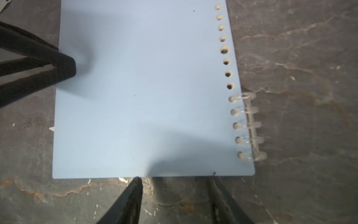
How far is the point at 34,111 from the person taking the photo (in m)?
0.149

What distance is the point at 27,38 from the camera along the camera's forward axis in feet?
0.276

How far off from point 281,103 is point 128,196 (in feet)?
0.394

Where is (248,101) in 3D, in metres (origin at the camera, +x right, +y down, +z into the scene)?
(0.058, -0.008, 0.098)

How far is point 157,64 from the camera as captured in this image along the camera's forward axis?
115mm

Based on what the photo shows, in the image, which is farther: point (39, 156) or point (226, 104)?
point (39, 156)

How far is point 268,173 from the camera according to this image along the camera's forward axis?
90mm

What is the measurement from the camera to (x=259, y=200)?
0.292ft

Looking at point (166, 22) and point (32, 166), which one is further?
point (32, 166)

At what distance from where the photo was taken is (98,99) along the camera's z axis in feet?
0.401

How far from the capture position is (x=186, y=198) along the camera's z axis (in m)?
0.100

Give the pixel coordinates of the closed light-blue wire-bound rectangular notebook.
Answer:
(144,97)

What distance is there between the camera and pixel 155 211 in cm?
10.4

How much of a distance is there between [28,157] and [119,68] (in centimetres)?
14.5

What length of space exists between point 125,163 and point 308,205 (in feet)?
0.448

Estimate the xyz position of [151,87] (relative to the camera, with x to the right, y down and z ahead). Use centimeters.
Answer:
(-2.1, -2.0, 11.3)

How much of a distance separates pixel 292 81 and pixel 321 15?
0.051m

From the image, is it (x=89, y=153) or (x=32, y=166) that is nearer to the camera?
(x=89, y=153)
